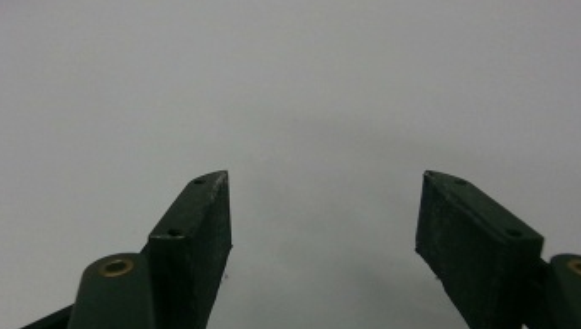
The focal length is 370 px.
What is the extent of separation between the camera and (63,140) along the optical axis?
161 millimetres

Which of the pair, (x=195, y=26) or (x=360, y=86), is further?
(x=195, y=26)

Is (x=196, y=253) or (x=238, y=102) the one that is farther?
(x=238, y=102)

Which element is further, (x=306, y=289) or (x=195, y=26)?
(x=195, y=26)

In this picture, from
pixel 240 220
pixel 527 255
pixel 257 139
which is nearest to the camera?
pixel 527 255

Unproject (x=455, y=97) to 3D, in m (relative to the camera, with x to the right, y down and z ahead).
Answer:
(0.077, -0.032, 0.172)

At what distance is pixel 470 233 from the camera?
7.5 centimetres

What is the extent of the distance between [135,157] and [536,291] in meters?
0.144

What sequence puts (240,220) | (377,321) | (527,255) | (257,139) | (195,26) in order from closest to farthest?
(527,255)
(377,321)
(240,220)
(257,139)
(195,26)

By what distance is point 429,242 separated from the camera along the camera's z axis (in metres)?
0.092

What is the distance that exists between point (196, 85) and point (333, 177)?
8.5cm

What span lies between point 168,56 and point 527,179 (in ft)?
0.586

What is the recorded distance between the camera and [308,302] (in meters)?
0.116

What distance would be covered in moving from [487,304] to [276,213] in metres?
0.080

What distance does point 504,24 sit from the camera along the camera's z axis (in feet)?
0.681

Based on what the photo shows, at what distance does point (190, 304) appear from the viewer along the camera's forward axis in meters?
0.069

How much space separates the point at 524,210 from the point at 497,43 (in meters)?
0.107

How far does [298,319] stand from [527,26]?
205 mm

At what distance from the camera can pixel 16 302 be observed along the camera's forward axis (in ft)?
0.388

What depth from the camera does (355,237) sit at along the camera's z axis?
0.130m

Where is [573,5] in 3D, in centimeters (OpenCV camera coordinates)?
(16.8, -9.5, 21.8)

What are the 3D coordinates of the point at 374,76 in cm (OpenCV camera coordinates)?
(4.1, -4.3, 18.3)

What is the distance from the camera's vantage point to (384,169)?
0.147m
